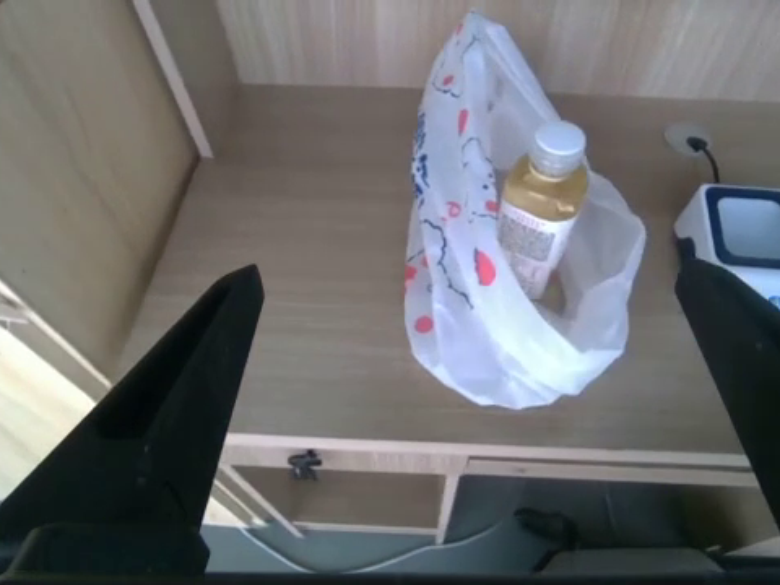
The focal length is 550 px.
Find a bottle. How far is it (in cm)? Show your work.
Position in the image: (543, 202)
Opposite edges: (502, 191), (575, 220)
Apparent size = √((575 - 502)² + (220 - 191)²) = 79 px
Physical size ≈ 6.1 cm
Depth = focal length × physical size / apparent size = 550 × 6.1 / 79 = 42.5 cm
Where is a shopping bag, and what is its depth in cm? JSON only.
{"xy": [442, 228], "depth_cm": 47.1}
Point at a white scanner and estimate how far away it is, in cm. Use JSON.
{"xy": [751, 236], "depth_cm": 50.4}
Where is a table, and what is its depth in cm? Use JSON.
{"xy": [304, 244], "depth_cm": 56.8}
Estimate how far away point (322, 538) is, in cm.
107.1
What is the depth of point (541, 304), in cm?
51.2
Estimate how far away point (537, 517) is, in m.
1.10
